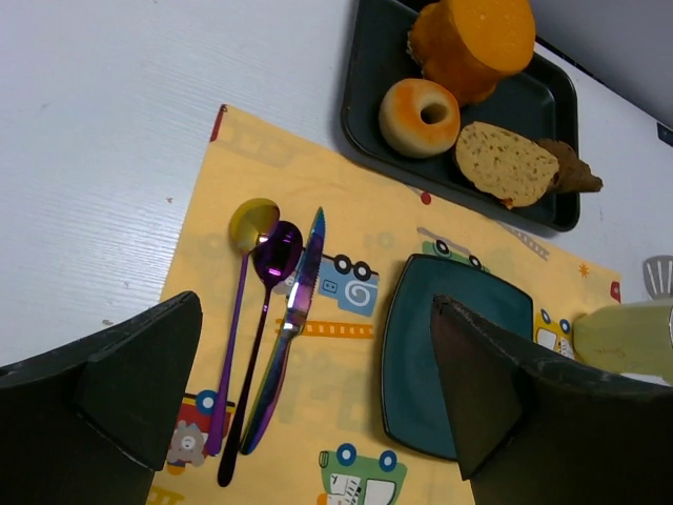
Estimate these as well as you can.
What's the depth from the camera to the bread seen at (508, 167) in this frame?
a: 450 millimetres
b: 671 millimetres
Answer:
a
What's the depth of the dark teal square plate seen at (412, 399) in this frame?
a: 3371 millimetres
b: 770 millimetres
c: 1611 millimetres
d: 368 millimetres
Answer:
d
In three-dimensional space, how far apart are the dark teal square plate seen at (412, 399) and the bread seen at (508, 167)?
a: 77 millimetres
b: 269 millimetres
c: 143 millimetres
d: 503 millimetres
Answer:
b
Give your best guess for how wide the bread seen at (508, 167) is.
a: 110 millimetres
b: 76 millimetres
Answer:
b
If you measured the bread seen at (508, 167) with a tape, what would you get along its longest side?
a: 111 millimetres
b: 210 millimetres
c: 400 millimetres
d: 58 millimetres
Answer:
a
